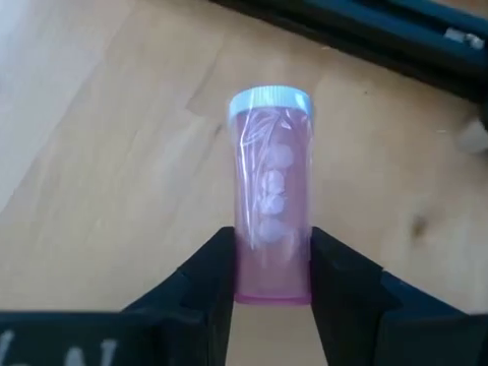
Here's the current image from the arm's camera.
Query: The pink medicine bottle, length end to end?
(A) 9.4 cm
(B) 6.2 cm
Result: B
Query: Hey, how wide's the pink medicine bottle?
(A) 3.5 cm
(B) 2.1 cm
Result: B
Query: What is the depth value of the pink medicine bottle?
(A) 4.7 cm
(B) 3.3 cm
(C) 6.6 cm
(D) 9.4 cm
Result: D
